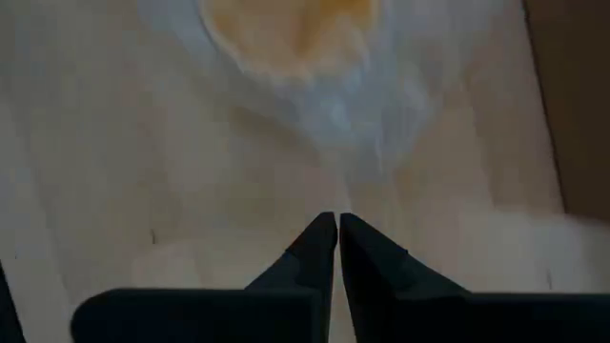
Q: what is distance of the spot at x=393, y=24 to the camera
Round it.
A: 27 centimeters
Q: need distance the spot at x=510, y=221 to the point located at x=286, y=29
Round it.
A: 26 centimeters
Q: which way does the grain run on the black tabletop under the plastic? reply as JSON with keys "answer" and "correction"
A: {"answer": null, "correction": "The surface under the plastic isn't black, it's a pale wood-like tan."}
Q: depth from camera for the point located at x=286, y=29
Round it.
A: 25 centimeters
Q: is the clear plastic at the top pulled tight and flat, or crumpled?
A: It looks crumpled.
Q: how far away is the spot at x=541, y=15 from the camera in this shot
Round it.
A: 26 centimeters
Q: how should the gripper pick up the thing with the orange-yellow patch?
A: Gently, with a light squeeze.
